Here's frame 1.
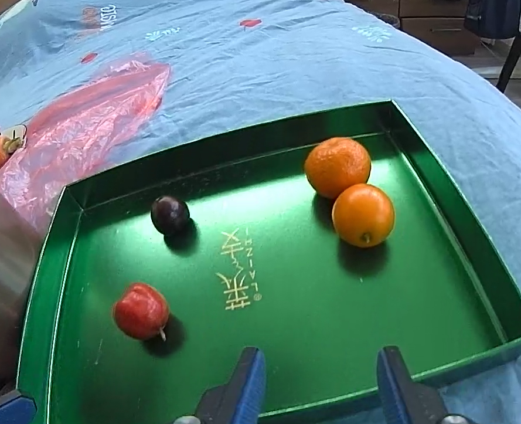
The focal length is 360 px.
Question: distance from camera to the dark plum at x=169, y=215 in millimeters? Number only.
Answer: 250

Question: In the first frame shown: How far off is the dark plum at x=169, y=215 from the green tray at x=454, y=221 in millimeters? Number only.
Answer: 192

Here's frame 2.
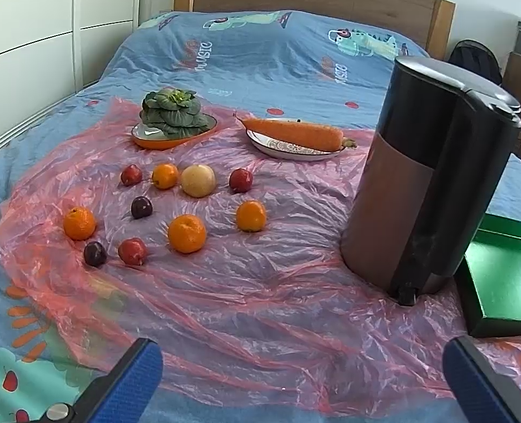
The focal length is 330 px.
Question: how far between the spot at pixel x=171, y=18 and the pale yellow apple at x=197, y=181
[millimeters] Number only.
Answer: 1289

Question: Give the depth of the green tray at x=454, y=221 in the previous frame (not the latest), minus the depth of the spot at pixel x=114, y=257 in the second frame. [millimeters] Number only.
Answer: -149

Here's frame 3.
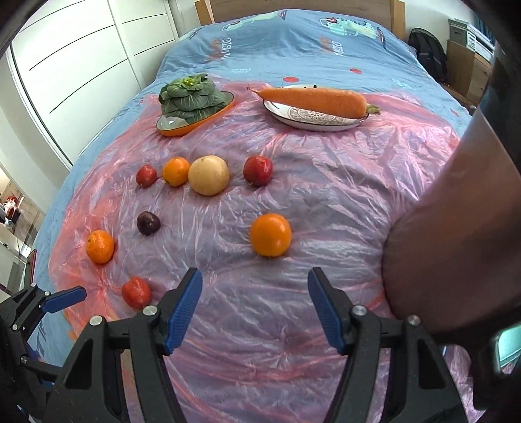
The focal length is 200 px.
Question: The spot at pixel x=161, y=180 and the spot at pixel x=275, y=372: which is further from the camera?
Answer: spot at pixel x=161, y=180

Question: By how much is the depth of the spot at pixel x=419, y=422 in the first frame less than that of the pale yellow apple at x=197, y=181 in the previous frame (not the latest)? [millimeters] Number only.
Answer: 395

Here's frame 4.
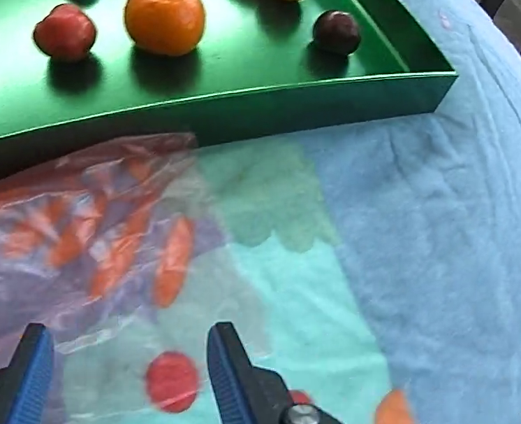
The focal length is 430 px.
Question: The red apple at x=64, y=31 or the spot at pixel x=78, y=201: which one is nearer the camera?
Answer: spot at pixel x=78, y=201

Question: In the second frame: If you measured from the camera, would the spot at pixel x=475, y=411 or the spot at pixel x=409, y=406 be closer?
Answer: spot at pixel x=475, y=411

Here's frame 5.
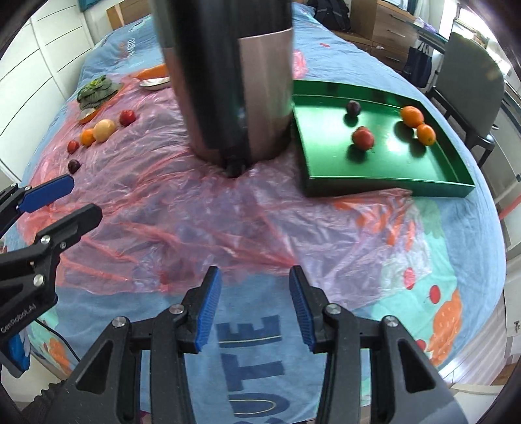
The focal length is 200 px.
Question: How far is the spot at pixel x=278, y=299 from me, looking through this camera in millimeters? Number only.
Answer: 165

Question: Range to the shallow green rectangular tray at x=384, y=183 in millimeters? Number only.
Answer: 180

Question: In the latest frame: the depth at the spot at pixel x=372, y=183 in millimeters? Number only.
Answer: 181

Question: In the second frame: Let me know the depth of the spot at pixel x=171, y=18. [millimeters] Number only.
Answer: 1343

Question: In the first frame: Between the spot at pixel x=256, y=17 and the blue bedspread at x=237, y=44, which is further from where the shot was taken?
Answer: spot at pixel x=256, y=17

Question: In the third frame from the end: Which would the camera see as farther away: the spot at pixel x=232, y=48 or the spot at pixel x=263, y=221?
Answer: spot at pixel x=232, y=48

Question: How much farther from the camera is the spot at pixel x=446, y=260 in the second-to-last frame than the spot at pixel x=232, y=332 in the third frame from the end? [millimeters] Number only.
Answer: 47

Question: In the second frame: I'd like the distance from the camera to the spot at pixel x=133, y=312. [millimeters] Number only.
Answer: 293

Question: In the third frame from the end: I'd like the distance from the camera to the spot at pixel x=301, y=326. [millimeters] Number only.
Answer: 141

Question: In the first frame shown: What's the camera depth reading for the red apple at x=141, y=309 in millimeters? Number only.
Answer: 192

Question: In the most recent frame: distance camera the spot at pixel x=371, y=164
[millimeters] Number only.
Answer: 222

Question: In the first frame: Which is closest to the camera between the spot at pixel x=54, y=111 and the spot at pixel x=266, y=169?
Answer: spot at pixel x=266, y=169

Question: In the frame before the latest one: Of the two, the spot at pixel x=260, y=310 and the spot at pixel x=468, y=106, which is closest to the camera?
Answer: spot at pixel x=260, y=310

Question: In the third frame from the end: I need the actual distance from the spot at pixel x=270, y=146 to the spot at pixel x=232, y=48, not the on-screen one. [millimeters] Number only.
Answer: 851

